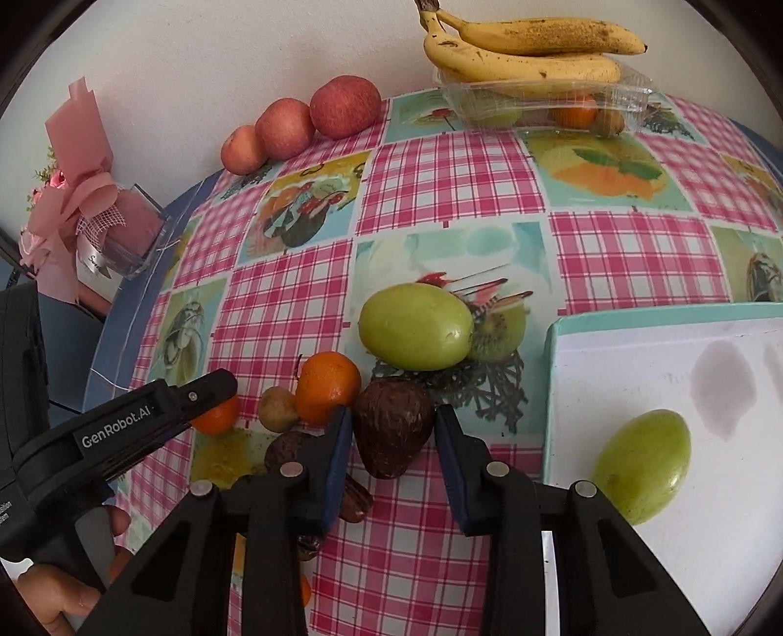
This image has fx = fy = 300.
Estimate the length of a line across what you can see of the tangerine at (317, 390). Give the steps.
Real size ≈ 3.4 cm
Edges: (296, 407), (353, 363)
Apparent size = √((353 - 296)² + (407 - 363)²) = 72 px
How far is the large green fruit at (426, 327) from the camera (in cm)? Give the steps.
Real size ≈ 4.9 cm
Edges: (358, 327), (472, 327)
Apparent size = 472 - 358 = 114 px
Distance from the camera = focal length · real size / apparent size = 300 · 4.9 / 114 = 12.9 cm
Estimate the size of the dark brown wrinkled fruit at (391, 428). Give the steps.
Real size ≈ 3.3 cm
Edges: (354, 402), (420, 448)
Apparent size = √((420 - 354)² + (448 - 402)²) = 80 px
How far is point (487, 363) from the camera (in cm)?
13.5
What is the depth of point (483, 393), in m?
0.13
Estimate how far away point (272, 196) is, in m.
0.26
